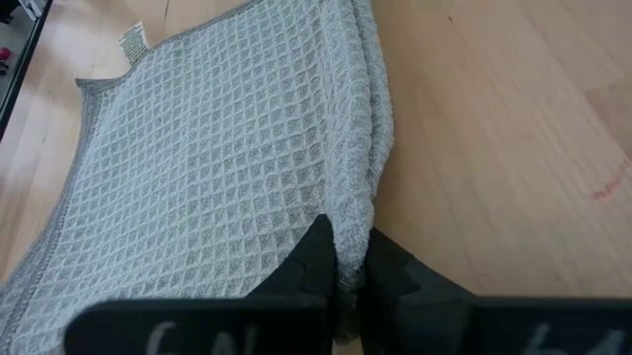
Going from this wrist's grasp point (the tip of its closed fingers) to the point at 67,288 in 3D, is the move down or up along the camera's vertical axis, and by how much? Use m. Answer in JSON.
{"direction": "down", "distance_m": 0.043}

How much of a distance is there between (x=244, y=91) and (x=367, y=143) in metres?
0.094

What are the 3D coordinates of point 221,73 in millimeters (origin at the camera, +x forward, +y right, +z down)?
(191, -56, -62)

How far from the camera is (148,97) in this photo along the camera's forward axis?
0.218 m

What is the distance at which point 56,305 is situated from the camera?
0.572ft

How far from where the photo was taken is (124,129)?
8.51 inches

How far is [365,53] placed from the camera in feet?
0.434

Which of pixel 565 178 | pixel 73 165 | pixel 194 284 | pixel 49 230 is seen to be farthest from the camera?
pixel 73 165

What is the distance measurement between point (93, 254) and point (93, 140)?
0.097 m

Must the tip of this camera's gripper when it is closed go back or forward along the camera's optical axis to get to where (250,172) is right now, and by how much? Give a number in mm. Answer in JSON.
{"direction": "forward", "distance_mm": 40}

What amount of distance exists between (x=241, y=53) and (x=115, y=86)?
128 mm

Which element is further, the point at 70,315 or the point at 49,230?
the point at 49,230

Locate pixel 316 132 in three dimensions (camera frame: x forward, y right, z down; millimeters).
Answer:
(141, 0, -20)

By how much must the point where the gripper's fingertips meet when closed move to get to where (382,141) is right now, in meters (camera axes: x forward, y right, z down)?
(0.002, 0.012, -0.031)

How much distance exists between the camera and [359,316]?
0.087 m

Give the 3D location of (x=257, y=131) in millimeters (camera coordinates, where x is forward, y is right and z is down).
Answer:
(157, -29, -23)

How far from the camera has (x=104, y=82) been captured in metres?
0.255

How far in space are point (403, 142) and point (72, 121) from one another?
0.280m

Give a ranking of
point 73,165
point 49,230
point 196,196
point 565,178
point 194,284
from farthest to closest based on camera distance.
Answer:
point 73,165
point 49,230
point 196,196
point 194,284
point 565,178

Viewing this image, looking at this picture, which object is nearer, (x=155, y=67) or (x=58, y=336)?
(x=58, y=336)

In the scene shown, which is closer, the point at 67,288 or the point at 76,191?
the point at 67,288

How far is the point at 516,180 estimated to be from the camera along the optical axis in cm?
10.2

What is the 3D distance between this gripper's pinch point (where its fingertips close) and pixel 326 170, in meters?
0.030

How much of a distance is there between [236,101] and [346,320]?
130mm

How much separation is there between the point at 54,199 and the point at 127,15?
6.98 inches

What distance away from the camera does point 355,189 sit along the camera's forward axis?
9.8 cm

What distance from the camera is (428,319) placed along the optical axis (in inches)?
1.94
